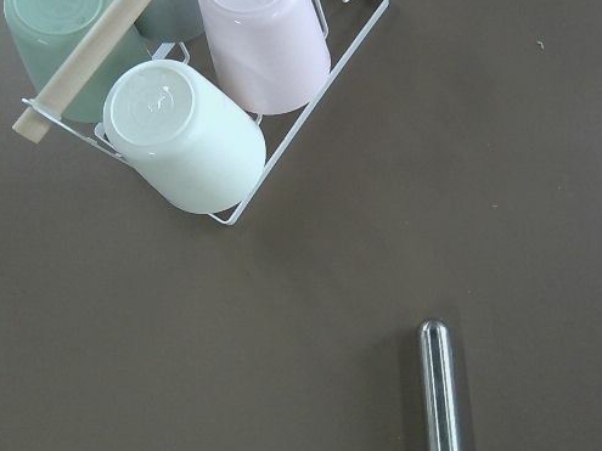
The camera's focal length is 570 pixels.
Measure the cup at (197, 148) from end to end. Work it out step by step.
Actual size ≈ 9.9 cm
Edge pixels: (119, 79), (248, 193)
Size in pixels = √((248 − 119)² + (193 − 79)²) = 172 px
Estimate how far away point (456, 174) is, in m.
0.444
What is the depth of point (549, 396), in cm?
40.8
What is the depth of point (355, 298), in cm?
42.8
